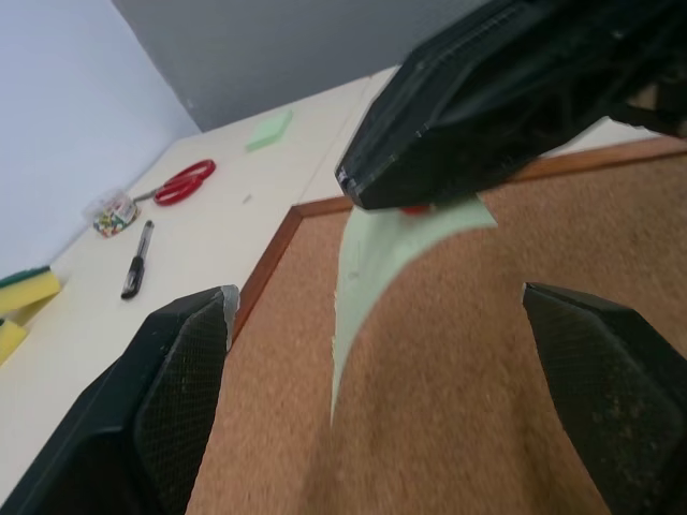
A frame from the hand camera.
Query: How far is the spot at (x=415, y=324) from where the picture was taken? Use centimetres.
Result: The spot at (x=415, y=324) sits about 20.3 centimetres away.
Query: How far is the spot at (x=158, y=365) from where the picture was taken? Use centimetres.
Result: The spot at (x=158, y=365) sits about 6.5 centimetres away.
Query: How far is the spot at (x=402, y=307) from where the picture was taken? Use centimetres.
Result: The spot at (x=402, y=307) sits about 21.6 centimetres away.
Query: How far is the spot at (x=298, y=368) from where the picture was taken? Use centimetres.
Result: The spot at (x=298, y=368) sits about 21.5 centimetres away.
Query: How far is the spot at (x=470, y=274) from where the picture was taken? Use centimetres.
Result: The spot at (x=470, y=274) sits about 21.2 centimetres away.
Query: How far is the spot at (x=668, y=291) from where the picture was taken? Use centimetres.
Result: The spot at (x=668, y=291) sits about 16.2 centimetres away.
